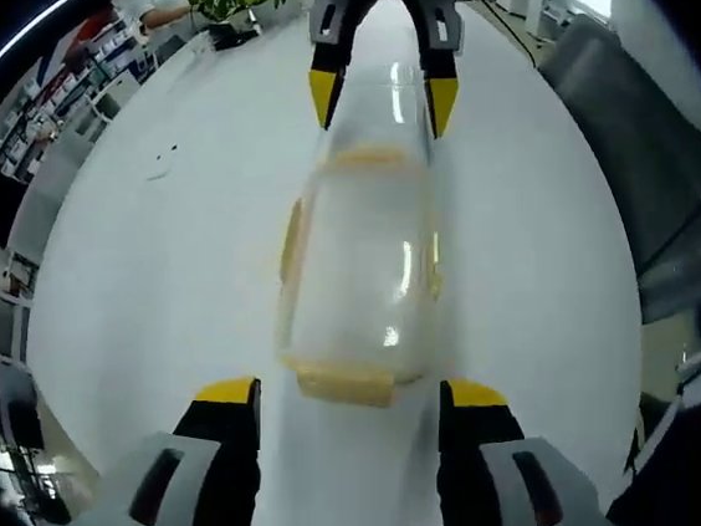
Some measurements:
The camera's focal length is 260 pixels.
The point at 242,204 to the point at 448,212, how far in centimetres? Reply in plain English.
Between the point at 242,204 and the point at 448,212, the distance is 18.7 centimetres.
Distance of the point at 242,204 from the lens in centimetres? Reply in plain English.
In this image, the depth of the point at 242,204 is roughly 23.6 centimetres.
Now determine: the point at 448,212 or the point at 518,113, which is farther from the camera? Reply in plain English.
Looking at the point at 448,212 and the point at 518,113, the one further back is the point at 518,113.
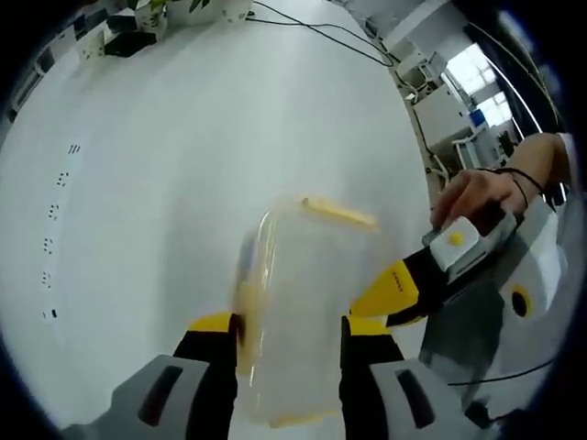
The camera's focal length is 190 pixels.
The point at 450,230 to the point at 323,138, how far in centimetres? Reply in plain English.
Between the point at 450,230 and the point at 323,138, the distance is 20.0 centimetres.
Distance of the point at 323,138 from the lens in centimetres? Reply in plain English.
In this image, the depth of the point at 323,138 is roughly 23.9 centimetres.
Now determine: the point at 157,241 or the point at 450,230, which is farther from the camera? Reply in plain English.
Looking at the point at 157,241 and the point at 450,230, the one further back is the point at 157,241.
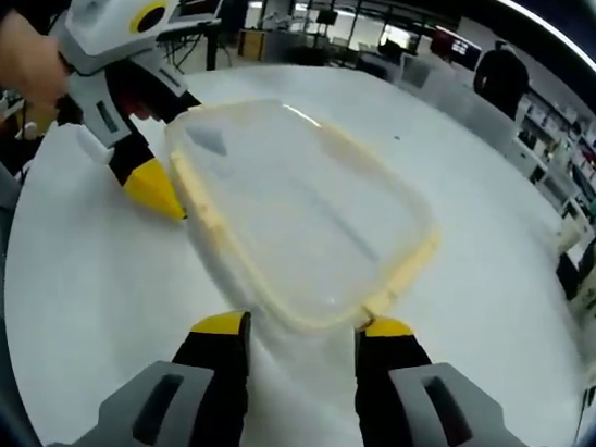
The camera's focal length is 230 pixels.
The point at 359,76 to the point at 256,33, how far in centimetres? Reply in plain English.
Between the point at 359,76 and the point at 256,33, the distance is 447.9 centimetres.
Distance of the point at 359,76 from the lens in centimetres? Reply in plain English.
In this image, the depth of the point at 359,76 is roughly 76.4 centimetres.
Now determine: the point at 449,324 or the point at 256,33, which is farther from the camera? Reply in plain English.
Looking at the point at 449,324 and the point at 256,33, the one further back is the point at 256,33.
